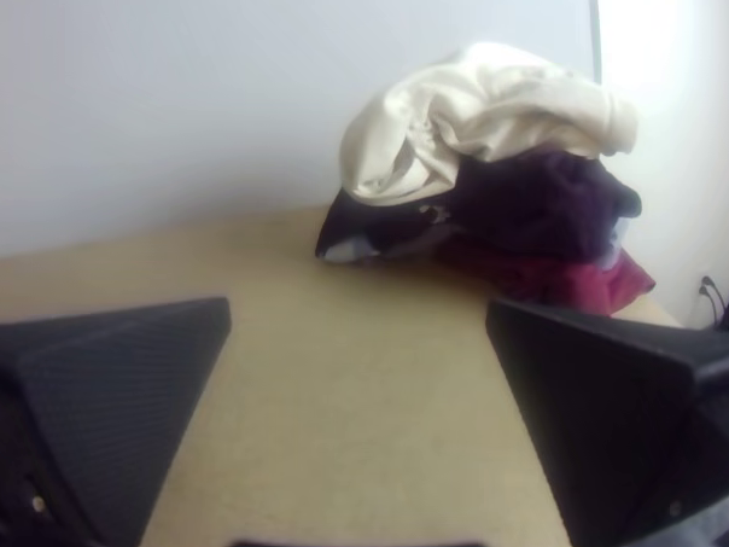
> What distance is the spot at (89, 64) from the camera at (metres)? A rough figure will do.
0.51
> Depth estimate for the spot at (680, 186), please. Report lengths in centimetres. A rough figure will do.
79
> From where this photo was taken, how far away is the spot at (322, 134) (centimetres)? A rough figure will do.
63
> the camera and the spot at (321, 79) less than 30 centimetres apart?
nope
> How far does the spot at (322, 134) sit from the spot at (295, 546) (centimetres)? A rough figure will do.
58
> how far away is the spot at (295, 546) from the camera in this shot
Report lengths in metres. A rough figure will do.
0.17
